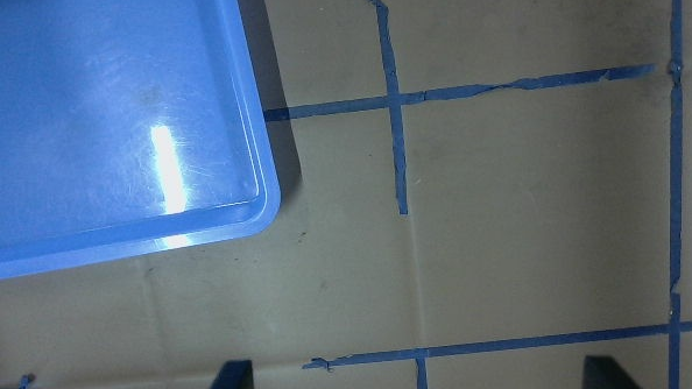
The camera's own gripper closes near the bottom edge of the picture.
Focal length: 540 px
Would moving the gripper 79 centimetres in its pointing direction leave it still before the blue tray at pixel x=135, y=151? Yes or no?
No
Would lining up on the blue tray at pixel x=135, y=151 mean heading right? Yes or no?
No
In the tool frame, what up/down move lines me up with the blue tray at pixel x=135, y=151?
Up 4.9 centimetres
